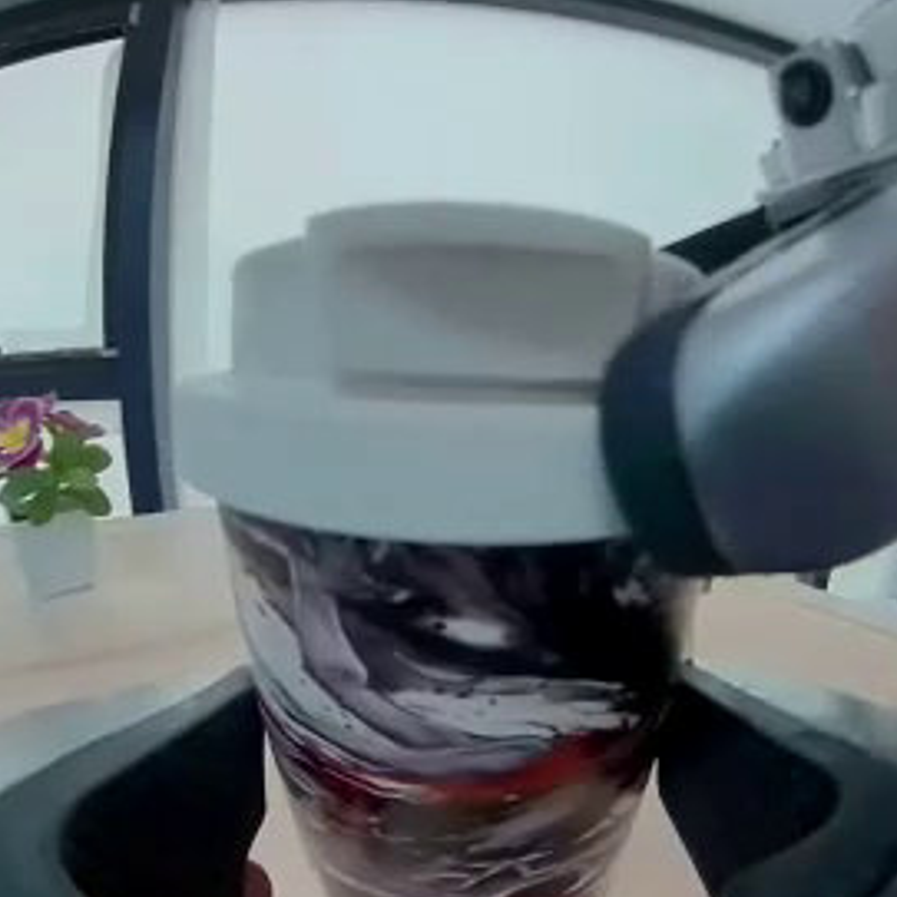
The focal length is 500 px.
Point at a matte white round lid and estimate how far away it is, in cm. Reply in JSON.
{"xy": [422, 355], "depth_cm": 5.6}
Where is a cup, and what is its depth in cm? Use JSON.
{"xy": [465, 706], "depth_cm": 6.5}
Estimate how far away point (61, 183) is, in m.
0.852
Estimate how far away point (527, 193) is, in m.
1.002
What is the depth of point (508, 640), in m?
0.062
